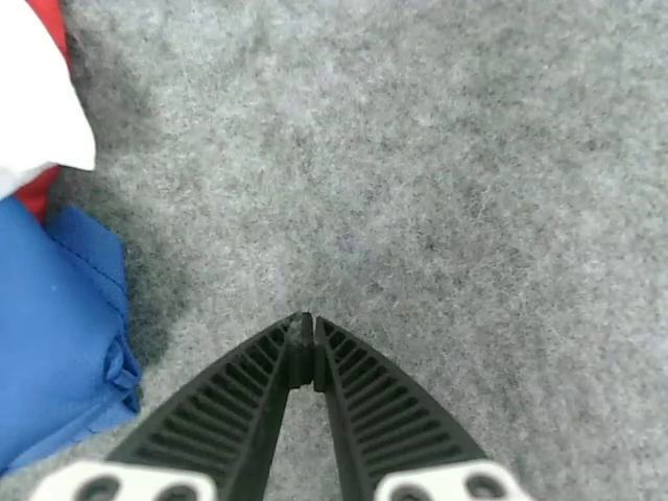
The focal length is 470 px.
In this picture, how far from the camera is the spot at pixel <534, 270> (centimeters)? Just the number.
13.7
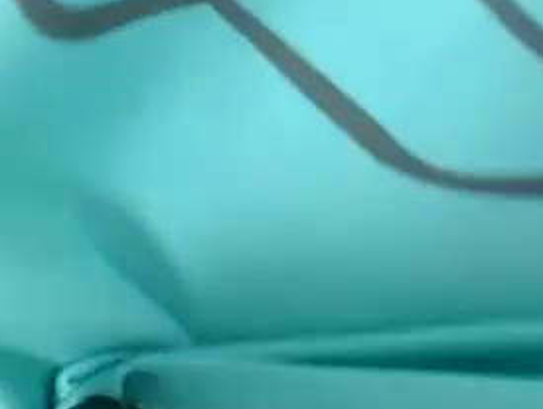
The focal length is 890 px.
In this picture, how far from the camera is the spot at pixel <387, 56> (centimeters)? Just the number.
10.3
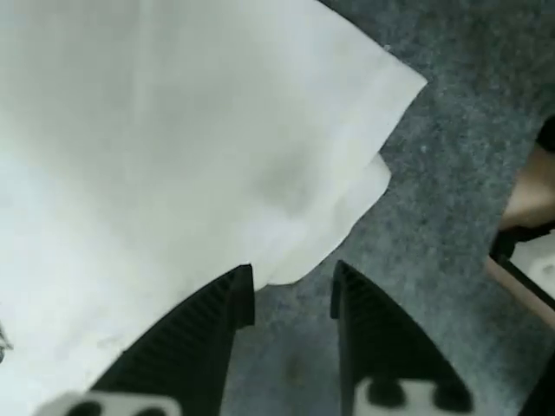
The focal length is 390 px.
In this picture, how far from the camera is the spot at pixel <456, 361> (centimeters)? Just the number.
20.4
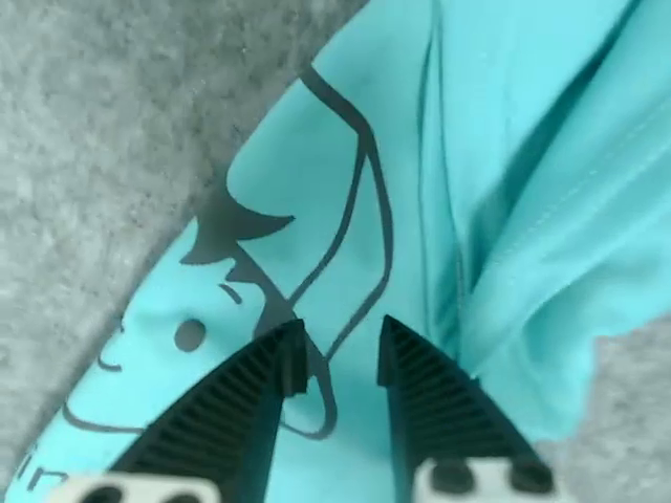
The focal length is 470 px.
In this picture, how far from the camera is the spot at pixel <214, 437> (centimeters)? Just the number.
8.9
